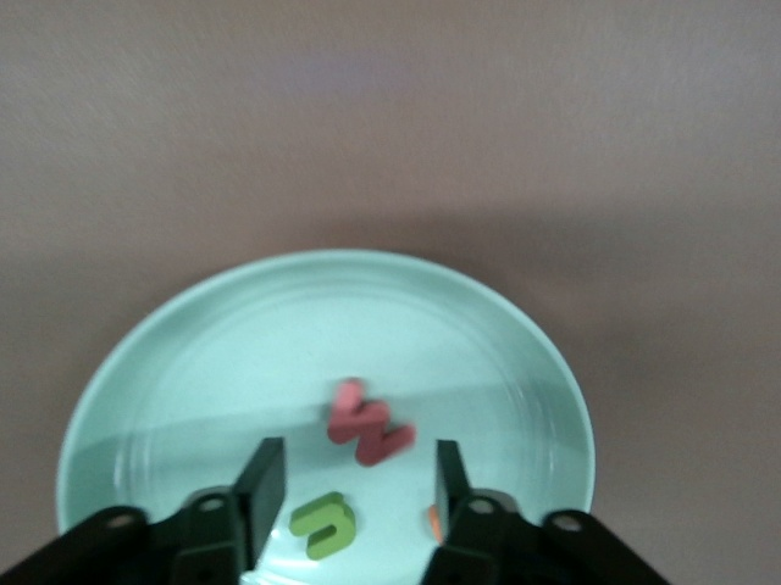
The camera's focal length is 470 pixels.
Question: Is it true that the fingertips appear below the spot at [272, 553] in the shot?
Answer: no

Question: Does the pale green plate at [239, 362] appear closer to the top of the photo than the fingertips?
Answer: yes

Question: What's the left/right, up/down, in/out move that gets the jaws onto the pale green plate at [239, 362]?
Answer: left 1.9 in, up 1.3 in, forward 0.7 in

